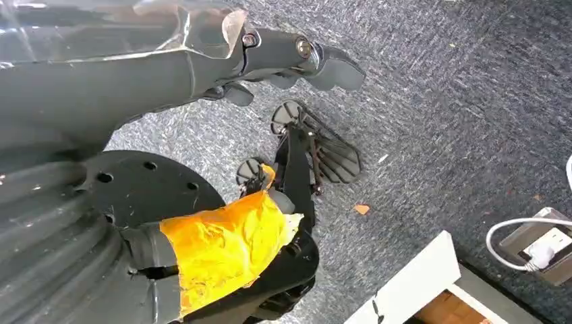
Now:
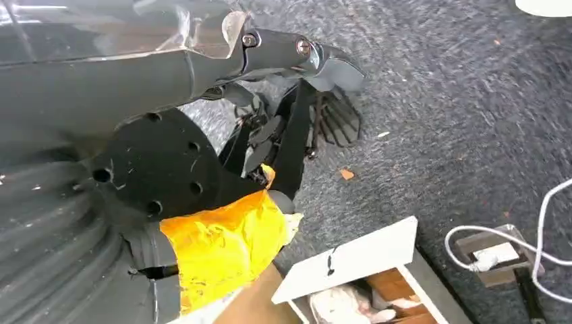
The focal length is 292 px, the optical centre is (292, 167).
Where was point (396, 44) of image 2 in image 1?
[365, 75]
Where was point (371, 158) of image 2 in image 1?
[380, 185]
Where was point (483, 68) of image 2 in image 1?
[451, 69]
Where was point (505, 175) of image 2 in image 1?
[516, 159]
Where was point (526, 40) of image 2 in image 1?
[476, 36]
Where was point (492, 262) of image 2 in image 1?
[549, 254]
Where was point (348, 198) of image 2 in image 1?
[372, 233]
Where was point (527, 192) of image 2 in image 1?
[546, 168]
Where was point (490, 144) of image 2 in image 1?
[488, 134]
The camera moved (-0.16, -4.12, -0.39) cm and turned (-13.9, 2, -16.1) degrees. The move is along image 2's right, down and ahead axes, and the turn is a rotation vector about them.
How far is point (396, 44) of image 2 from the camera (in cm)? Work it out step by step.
Same point in image 1: (365, 75)
Lens distortion: small
Without the rotation = (365, 75) rotated by (13.9, -2, 16.1) degrees = (397, 18)
Disparity in y = 18 - 44 = -26 px
Pixels from centre = 18 - 167 = -149 px
Depth = (focal length · move down - pixels from centre · move ahead) / disparity = (292 · (-4.12) - (-149) · (-0.39)) / (-26) = (-1203.04 - 58.11) / (-26) = -1261.15 / (-26) = 48.5 cm
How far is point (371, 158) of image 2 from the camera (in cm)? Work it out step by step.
Same point in image 1: (380, 185)
Lens distortion: small
Without the rotation = (380, 185) rotated by (13.9, -2, 16.1) degrees = (371, 137)
Disparity in y = 137 - 158 = -21 px
Pixels from centre = 137 - 167 = -30 px
Depth = (focal length · move down - pixels from centre · move ahead) / disparity = (292 · (-4.12) - (-30) · (-0.39)) / (-21) = (-1203.04 - 11.7) / (-21) = -1214.74 / (-21) = 57.8 cm
